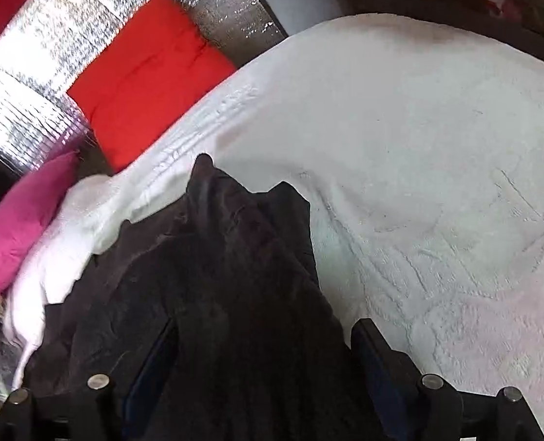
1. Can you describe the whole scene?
A dark, rumpled piece of fabric lies on a wrinkled off-white cover, with black gripper fingers showing along the bottom edge. Toward the upper left there is a bright red cushion-like item, a pink fabric item and some grey and white patterned fabric.
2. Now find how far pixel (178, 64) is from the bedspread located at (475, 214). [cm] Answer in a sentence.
Measured point to point, the bedspread located at (475, 214) and pixel (178, 64) are 66.9cm apart.
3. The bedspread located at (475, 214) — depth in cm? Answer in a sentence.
The z-distance from the camera to the bedspread located at (475, 214) is 16.5cm.
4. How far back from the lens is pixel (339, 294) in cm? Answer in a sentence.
From the viewpoint of this photo, pixel (339, 294) is 19.4cm away.
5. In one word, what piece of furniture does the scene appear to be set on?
Bed
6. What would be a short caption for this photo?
Crumpled dark cloth on pale bedding
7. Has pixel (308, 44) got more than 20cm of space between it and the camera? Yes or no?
yes
